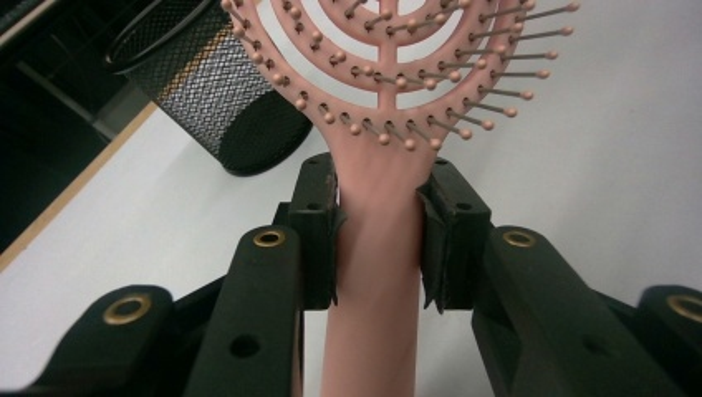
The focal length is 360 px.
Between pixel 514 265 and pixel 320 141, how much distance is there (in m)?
0.183

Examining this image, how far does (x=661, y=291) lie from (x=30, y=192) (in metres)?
1.762

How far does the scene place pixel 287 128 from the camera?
239 mm

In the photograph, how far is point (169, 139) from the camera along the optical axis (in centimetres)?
33.7

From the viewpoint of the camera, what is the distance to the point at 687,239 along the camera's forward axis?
120 millimetres

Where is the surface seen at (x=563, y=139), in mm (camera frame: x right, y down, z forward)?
(96, -27, 161)

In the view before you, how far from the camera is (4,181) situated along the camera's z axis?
1.267 m

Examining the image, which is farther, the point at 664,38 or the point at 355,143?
the point at 664,38

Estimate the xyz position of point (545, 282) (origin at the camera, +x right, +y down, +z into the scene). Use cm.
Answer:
(3.4, 1.5, 6.3)

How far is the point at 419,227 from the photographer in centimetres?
9.7

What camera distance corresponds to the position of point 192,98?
0.703ft

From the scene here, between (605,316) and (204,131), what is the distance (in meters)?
0.234

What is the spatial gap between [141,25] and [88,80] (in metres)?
1.534

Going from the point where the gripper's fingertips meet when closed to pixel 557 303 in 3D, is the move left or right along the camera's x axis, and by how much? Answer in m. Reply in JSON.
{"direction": "right", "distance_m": 0.024}

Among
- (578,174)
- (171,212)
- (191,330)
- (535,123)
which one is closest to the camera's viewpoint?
(191,330)

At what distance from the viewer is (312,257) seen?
0.083 meters

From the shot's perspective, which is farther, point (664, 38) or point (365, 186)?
point (664, 38)

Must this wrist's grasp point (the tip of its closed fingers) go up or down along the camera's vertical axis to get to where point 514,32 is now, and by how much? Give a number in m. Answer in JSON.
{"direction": "up", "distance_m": 0.043}

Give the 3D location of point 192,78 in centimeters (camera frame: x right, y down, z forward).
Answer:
(-9.0, -6.8, 20.3)

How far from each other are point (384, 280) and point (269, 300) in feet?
0.135

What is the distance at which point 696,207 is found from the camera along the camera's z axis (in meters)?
0.124

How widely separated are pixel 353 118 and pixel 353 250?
3.5cm

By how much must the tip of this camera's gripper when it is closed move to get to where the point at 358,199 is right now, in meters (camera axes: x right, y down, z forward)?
(-0.008, -0.002, -0.016)

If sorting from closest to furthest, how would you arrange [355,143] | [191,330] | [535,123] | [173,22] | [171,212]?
1. [191,330]
2. [355,143]
3. [535,123]
4. [173,22]
5. [171,212]

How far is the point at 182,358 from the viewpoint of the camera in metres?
0.065

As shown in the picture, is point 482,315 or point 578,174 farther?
point 578,174

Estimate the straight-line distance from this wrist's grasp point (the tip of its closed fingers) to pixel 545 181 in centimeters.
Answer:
8.5
